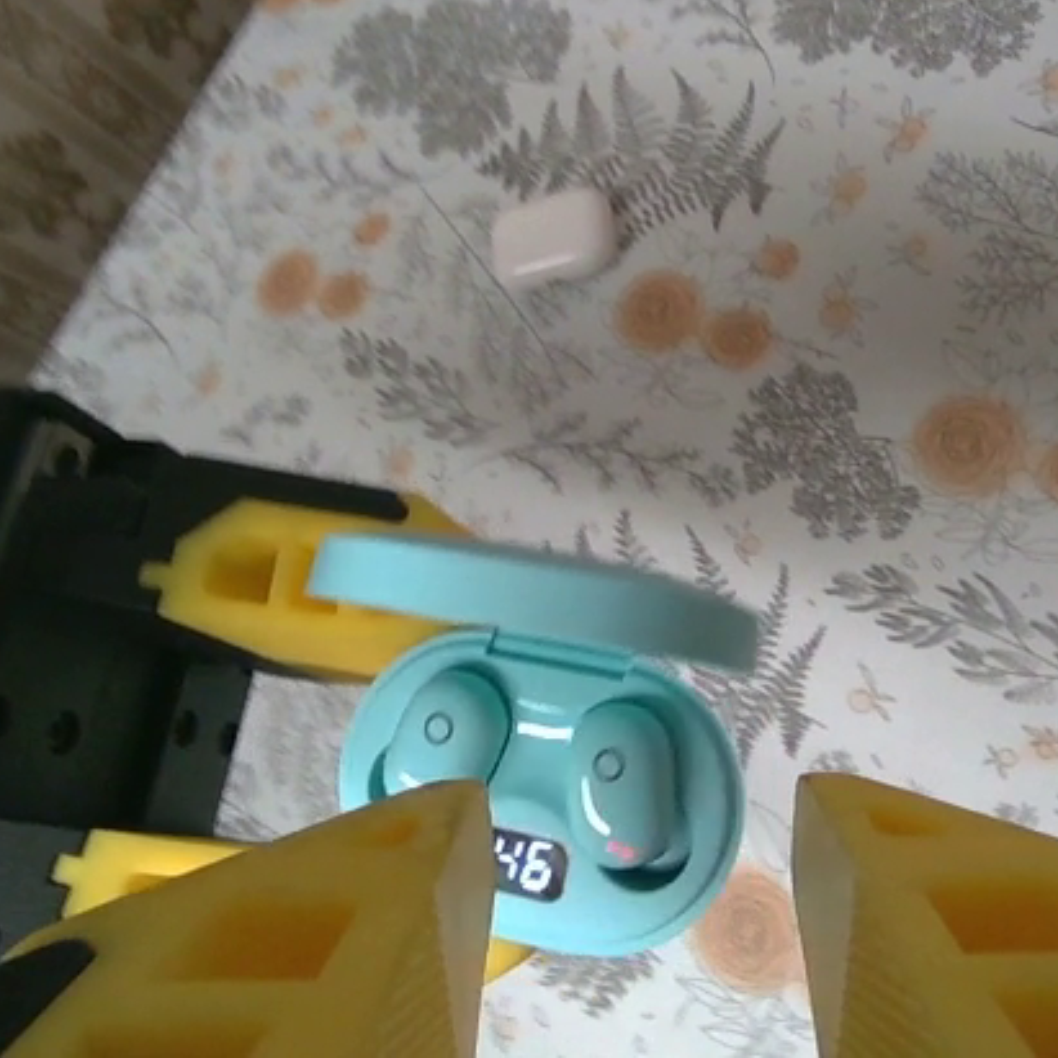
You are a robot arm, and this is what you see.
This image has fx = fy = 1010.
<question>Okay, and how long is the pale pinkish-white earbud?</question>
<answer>around 5.9 cm</answer>
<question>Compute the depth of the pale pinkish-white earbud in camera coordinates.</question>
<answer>around 45.9 cm</answer>
